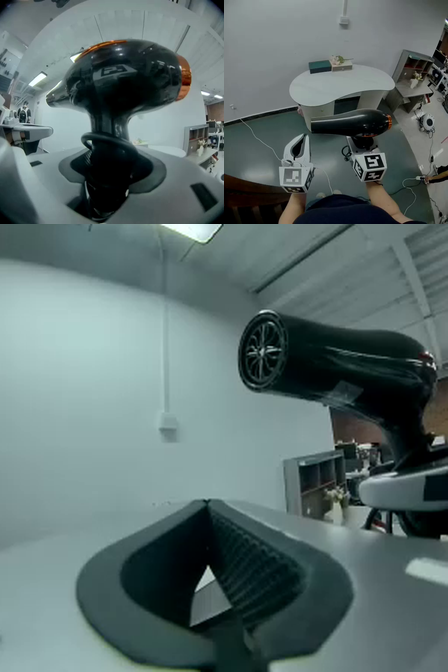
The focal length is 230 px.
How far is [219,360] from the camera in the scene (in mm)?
1490

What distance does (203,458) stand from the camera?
136.5 centimetres

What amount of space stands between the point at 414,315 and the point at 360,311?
76.6cm

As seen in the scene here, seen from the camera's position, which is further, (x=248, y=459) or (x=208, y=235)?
(x=248, y=459)

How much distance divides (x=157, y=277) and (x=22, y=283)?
84.8cm

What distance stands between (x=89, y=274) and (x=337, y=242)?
1.780 metres

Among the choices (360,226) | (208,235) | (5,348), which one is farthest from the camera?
(360,226)

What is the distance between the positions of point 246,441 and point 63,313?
136.5 centimetres

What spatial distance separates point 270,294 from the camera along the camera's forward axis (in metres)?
1.737

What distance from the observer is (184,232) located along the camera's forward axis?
0.776 meters

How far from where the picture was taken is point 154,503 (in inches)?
45.97

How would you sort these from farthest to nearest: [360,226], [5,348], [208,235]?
1. [360,226]
2. [208,235]
3. [5,348]

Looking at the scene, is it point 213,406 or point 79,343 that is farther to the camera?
point 213,406

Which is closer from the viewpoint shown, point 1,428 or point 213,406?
point 1,428

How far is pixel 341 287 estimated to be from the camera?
1.843 meters

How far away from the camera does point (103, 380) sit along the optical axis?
101.1cm

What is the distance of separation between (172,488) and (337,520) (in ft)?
4.562

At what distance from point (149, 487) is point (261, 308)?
181.3cm

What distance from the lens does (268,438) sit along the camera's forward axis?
1.735m

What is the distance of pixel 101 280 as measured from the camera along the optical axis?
3.183 feet

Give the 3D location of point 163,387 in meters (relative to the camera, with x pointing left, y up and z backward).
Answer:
(0.342, 0.334, -1.222)

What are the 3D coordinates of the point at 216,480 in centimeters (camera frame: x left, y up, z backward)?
(4.5, -20.4, -141.5)

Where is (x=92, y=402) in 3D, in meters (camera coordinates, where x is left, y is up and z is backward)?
(0.631, 0.196, -0.981)
